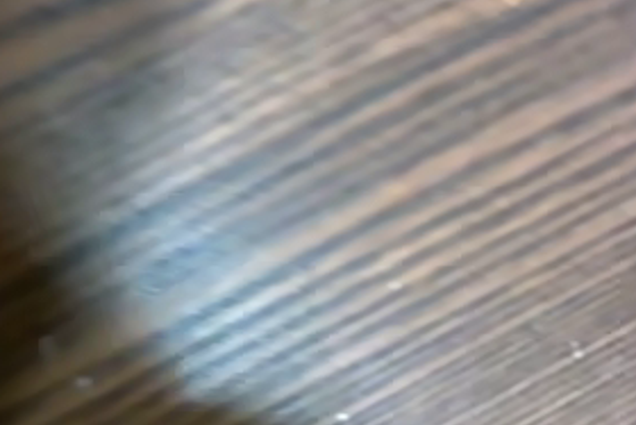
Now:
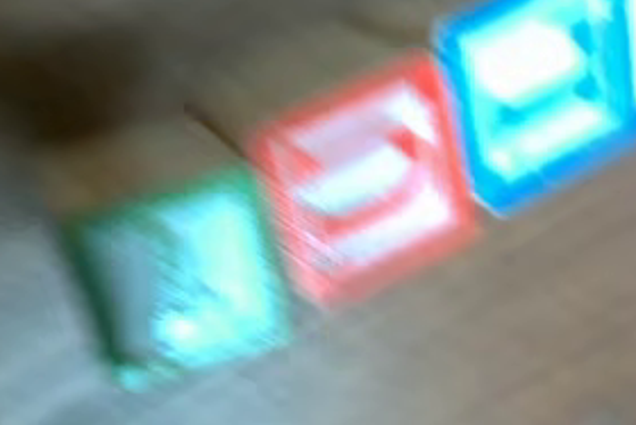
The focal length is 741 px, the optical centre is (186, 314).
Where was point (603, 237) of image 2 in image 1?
out of view
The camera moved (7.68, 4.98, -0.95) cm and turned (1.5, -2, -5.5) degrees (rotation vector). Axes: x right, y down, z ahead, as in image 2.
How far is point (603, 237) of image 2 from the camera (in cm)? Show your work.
In image 1: out of view, so can't triangulate
Depth by eye ≈ 16.4 cm
